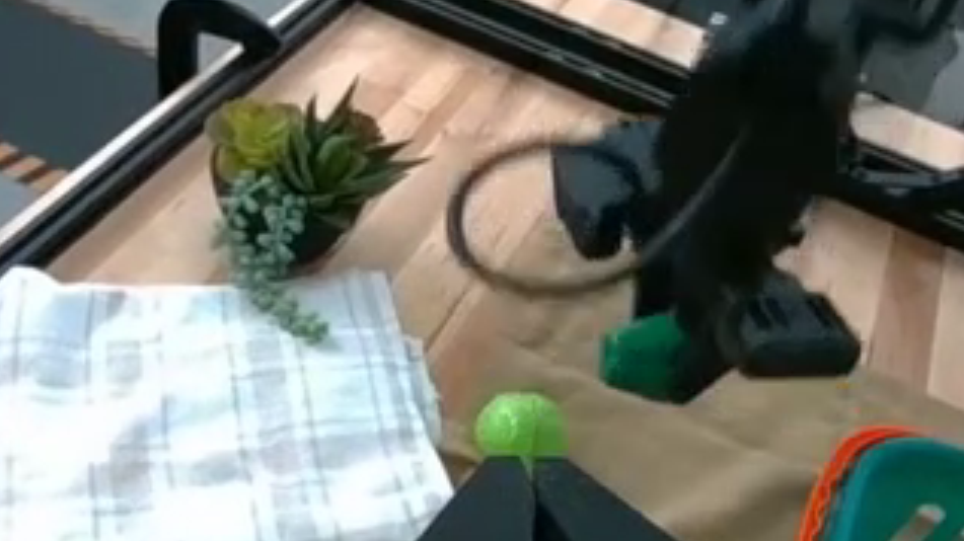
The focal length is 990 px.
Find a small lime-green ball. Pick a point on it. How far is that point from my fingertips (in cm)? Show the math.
Where the fingertips would meet: pixel (544, 509), depth ≈ 11.0 cm
Small lime-green ball: pixel (518, 430), depth ≈ 54.6 cm
Ahead = object depth - fingertip depth = 54.6 - 11.0 = 43.6 cm
Right of the fingertips ≈ 2.6 cm
Down from the fingertips ≈ 3.2 cm
Straight-line distance = sqrt(ahead^2 + right^2 + down^2) = sqrt(43.6^2 + 2.6^2 + 3.2^2) = 43.8 cm
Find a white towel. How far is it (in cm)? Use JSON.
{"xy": [193, 454], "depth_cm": 51.8}
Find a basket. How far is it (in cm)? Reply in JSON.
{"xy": [944, 530], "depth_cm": 53.7}
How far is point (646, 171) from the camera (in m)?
0.416
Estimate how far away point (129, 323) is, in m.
0.566
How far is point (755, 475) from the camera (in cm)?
59.5
